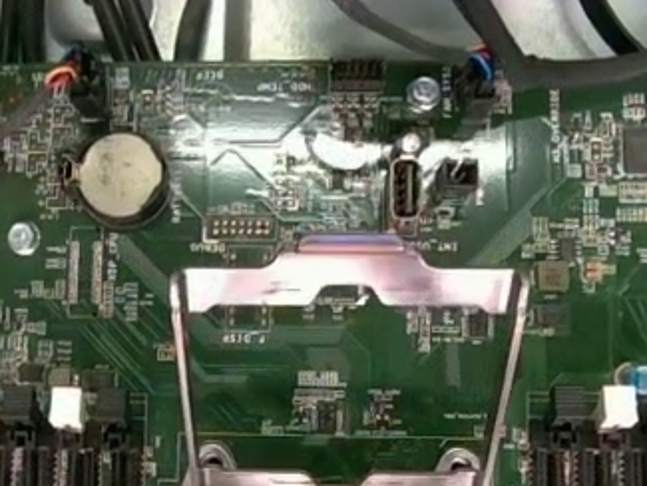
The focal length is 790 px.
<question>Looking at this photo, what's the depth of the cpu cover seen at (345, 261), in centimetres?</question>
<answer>Estimated at 13.4 cm.</answer>
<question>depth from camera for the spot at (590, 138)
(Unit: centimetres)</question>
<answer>About 19.3 cm from the camera.</answer>
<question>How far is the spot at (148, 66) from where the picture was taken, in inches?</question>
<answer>It's 7.7 in away.</answer>
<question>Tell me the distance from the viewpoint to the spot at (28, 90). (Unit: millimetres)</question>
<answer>About 192 mm.</answer>
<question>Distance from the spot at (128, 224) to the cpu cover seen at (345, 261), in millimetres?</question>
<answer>I get 71 mm.</answer>
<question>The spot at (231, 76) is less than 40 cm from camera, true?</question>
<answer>yep</answer>
